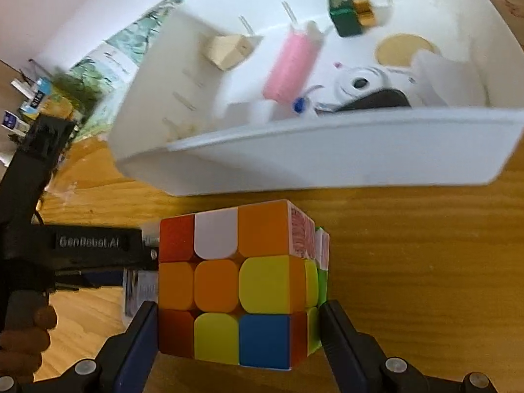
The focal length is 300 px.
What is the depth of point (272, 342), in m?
0.092
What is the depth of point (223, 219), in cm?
10.7
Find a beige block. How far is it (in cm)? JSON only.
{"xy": [230, 51], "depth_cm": 30.4}
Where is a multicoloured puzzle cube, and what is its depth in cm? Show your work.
Location: (237, 288)
Edges: (241, 365), (245, 206)
Size in the image = sqrt((245 - 241)^2 + (365 - 206)^2) = 159 px
Physical size ≈ 5.5 cm
Distance from the camera = focal length * physical size / size in the image = 300 * 5.5 / 159 = 10.4 cm
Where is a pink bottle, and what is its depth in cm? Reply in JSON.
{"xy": [290, 66], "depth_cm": 25.0}
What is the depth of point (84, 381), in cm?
6.8
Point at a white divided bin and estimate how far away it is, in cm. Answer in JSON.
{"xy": [334, 155], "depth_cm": 16.2}
